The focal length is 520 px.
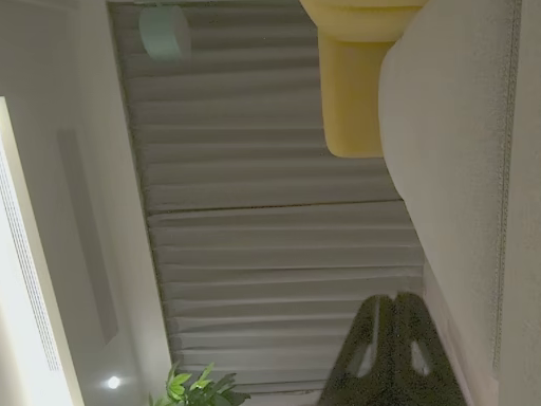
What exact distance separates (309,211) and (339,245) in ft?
1.168

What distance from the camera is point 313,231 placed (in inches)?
160.58

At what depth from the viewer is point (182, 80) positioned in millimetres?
3977

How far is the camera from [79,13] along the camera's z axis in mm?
3820

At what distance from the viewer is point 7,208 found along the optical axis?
3.089 metres

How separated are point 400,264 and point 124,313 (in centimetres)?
215.8

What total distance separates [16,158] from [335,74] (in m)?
1.763

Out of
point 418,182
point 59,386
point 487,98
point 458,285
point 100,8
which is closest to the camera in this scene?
point 487,98

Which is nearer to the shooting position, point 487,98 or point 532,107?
point 532,107

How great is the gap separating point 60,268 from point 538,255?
140.66 inches

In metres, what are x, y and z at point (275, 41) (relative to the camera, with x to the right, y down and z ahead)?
(0.054, -1.108, 3.837)

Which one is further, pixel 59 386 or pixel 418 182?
pixel 59 386

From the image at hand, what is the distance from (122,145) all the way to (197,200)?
0.622 meters

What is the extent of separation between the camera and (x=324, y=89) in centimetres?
299.2

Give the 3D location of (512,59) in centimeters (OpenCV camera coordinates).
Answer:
(24.6, -14.9, 51.2)

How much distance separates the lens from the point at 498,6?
532 mm

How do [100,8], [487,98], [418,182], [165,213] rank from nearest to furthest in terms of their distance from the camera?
[487,98] < [418,182] < [100,8] < [165,213]

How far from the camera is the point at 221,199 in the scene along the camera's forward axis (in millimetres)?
4130

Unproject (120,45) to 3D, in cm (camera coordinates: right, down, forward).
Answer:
(-98.0, -105.2, 398.3)

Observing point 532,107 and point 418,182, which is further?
point 418,182

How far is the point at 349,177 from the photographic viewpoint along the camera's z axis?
3.938m

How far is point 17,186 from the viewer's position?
3151 mm

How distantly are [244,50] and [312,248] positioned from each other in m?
1.505
